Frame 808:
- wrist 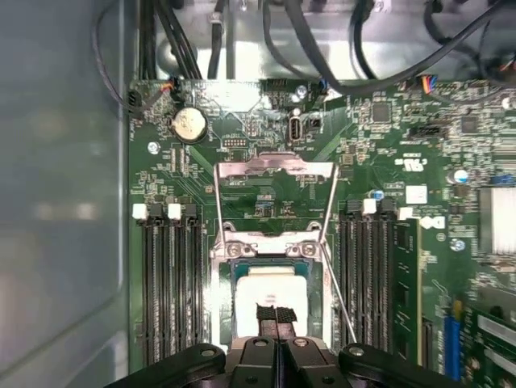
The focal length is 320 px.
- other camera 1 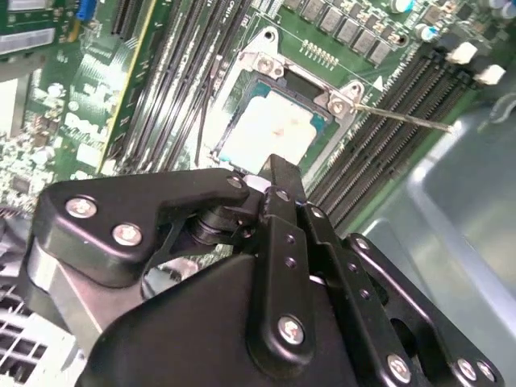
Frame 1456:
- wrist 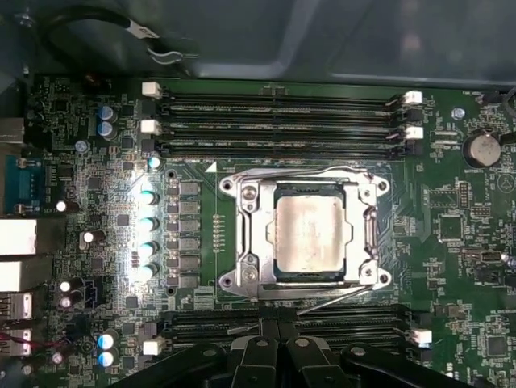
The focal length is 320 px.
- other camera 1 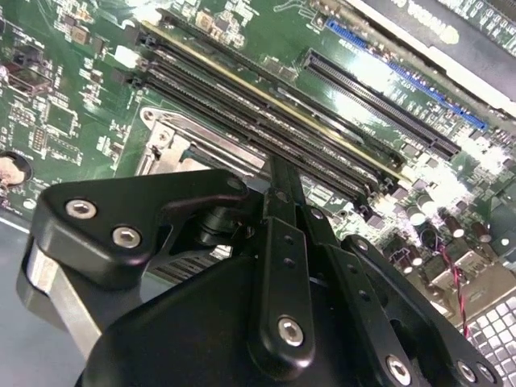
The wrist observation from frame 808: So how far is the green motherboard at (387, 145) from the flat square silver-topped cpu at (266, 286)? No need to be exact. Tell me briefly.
Looks like 12 centimetres.

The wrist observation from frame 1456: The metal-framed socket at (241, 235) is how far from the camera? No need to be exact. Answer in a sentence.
The metal-framed socket at (241, 235) sits about 18 centimetres away.

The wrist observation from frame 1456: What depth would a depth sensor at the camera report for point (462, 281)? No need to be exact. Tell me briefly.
Around 20 centimetres.

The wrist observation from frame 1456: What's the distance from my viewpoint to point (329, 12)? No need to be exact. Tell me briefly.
13 centimetres, roughly.

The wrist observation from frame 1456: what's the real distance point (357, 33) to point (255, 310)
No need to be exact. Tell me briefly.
Straight line: 15 centimetres.

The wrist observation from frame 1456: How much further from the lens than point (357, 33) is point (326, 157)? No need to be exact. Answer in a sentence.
It's 5 centimetres farther away.

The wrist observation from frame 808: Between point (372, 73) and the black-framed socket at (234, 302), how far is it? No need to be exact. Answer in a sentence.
They're about 17 centimetres apart.

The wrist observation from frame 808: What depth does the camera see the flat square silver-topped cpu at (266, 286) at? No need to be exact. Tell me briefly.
Somewhere near 20 centimetres.

